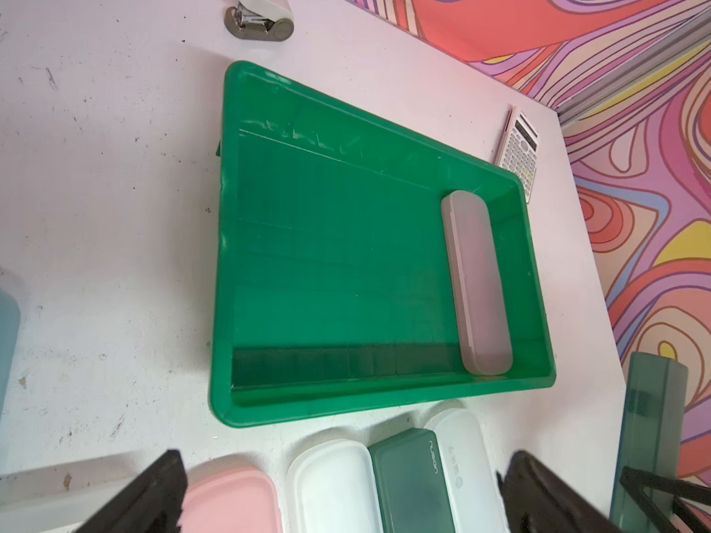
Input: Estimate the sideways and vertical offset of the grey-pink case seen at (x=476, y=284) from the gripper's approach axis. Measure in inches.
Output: right: 6.3 inches, then down: 3.7 inches
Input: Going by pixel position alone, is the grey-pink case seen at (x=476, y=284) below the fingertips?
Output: no
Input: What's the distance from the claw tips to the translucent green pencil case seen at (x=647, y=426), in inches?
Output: 13.6 inches
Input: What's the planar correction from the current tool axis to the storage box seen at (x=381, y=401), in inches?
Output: right: 1.2 inches, then down: 4.0 inches
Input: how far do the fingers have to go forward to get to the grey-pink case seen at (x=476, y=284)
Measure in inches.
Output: 11.5 inches
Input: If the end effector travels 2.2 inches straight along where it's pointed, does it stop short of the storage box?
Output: yes
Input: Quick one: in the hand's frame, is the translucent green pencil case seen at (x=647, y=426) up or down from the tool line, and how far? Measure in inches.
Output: down: 6.0 inches
